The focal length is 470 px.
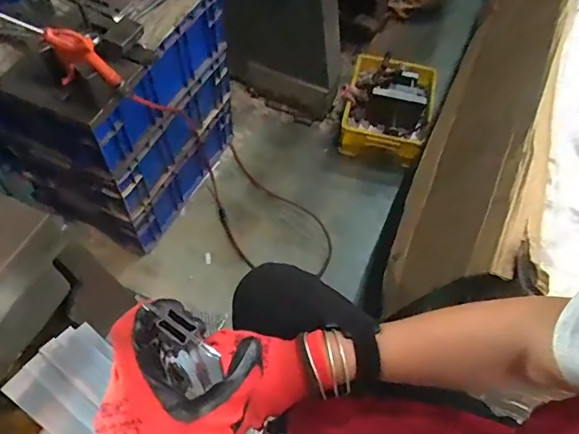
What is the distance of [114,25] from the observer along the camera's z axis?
2.839 ft

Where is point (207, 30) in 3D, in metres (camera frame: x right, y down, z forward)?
(-0.182, -0.414, 1.040)

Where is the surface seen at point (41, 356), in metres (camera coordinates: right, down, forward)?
(-0.271, 0.153, 0.516)

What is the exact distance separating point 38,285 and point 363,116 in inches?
42.46

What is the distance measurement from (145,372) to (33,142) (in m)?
0.845

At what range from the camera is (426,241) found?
0.948 metres

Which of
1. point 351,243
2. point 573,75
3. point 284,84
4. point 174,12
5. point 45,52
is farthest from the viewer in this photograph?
point 284,84

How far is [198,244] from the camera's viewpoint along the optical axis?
1.234 m

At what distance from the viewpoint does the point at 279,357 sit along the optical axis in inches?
16.99

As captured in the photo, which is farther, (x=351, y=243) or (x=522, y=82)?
(x=351, y=243)

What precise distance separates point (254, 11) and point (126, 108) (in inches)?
22.32

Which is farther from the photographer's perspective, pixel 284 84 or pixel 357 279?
pixel 284 84

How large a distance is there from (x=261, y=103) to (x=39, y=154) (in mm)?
699

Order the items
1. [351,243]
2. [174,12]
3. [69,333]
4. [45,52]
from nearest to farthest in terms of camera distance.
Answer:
[69,333] → [45,52] → [174,12] → [351,243]

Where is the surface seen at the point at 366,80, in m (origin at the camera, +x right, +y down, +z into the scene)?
(0.224, -0.397, 1.361)

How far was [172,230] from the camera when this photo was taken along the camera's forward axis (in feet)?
4.131

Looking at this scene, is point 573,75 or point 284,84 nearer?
point 573,75

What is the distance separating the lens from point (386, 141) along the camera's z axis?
4.382 ft

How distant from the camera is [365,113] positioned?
1398 mm

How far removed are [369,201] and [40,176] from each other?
832mm

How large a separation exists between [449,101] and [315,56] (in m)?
0.471

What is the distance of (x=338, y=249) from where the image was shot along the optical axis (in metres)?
1.245

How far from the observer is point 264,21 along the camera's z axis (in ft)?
4.137
